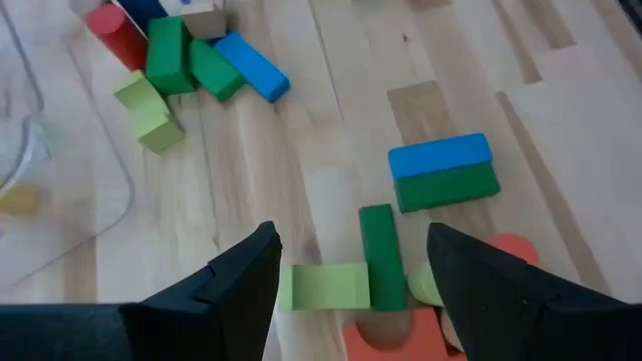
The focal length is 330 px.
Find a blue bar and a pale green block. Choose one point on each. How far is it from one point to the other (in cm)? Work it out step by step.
Blue bar: pixel (440, 156), depth ≈ 25.1 cm
Pale green block: pixel (323, 286), depth ≈ 23.0 cm
Difference across the image ≈ 13.0 cm
Depth difference = 25.1 − 23.0 = 2.1 cm
Distance = √(difference across the image² + depth difference²) = √(13.0² + 2.1²) = 13.2 cm
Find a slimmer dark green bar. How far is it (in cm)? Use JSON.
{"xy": [379, 255], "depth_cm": 23.3}
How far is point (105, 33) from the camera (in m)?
0.248
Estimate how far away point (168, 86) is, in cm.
28.6
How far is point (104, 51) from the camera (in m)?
0.317
